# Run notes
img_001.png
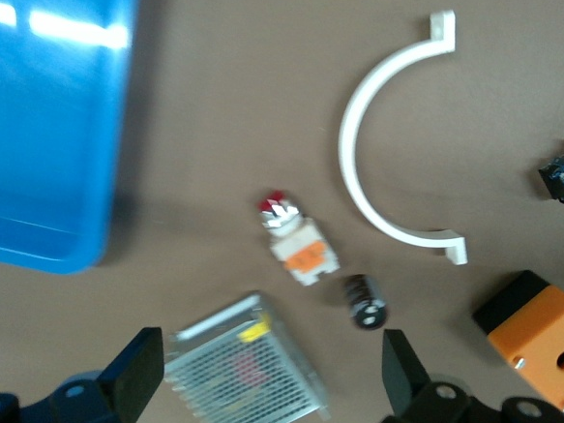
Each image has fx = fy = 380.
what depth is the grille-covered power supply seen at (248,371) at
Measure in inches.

Looks like 12.8 inches.

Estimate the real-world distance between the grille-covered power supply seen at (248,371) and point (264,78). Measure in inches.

9.6 inches or so.

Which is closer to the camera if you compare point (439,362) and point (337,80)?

Closer: point (337,80)

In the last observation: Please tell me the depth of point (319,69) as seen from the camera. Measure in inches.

That's 11.4 inches.

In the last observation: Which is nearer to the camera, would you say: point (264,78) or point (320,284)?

Point (264,78) is closer to the camera.

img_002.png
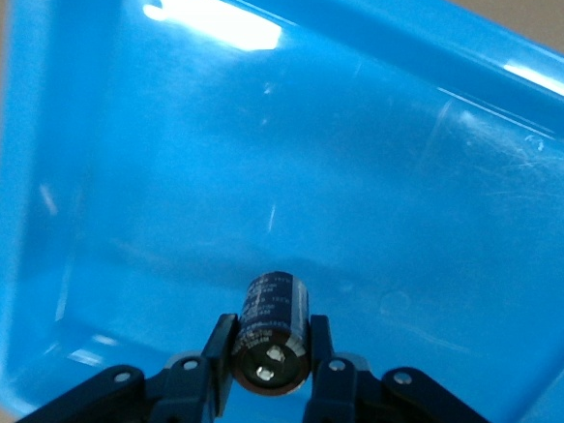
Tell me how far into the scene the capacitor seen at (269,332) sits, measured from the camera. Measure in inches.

Close to 5.3 inches.

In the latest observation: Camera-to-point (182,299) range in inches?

Roughly 8.2 inches from the viewpoint.

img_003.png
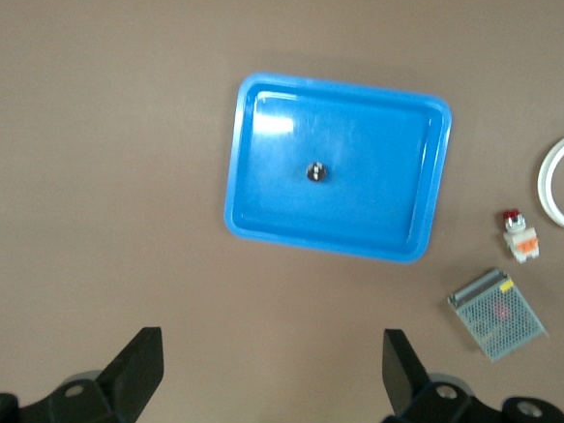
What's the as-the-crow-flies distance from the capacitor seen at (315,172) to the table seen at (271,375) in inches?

My estimate is 14.9 inches.

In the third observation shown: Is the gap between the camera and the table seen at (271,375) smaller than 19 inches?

no

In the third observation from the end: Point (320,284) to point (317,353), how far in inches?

~2.9 inches

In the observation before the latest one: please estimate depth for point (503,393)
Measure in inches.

8.9 inches or so.

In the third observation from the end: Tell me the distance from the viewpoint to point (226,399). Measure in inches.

It's about 13.2 inches away.

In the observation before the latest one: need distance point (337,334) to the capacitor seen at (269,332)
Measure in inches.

3.6 inches

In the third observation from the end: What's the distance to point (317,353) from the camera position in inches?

Somewhere near 14.2 inches.

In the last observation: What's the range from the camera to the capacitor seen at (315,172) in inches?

22.6 inches.

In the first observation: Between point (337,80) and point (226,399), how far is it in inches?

approx 11.3 inches

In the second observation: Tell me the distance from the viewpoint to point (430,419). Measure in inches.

That's 3.6 inches.

